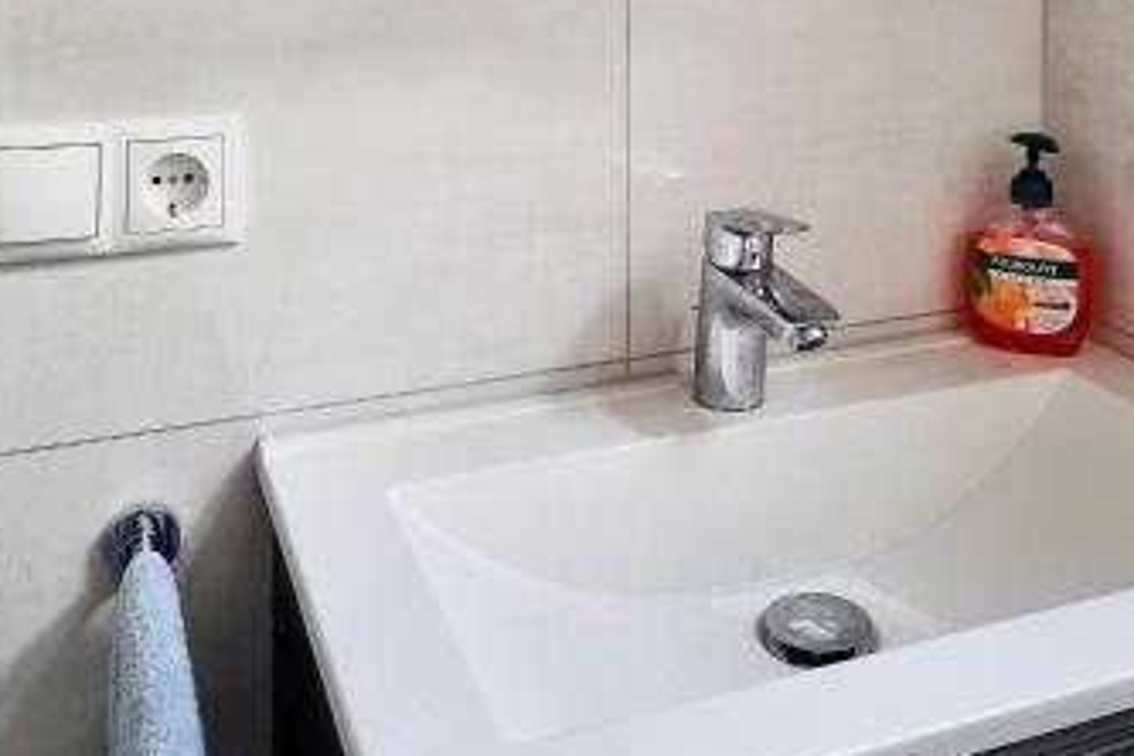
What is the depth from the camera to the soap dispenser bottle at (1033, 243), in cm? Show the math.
Edge pixels: (1033, 130), (1031, 354)
Actual size parallel to the image plane ≈ 19.0 cm
Apparent size = √((1033 − 1031)² + (354 − 130)²) = 224 px
Focal length ≈ 1180 px
Distance = focal length × actual size / apparent size = 1180 × 19.0 / 224 = 100.1 cm
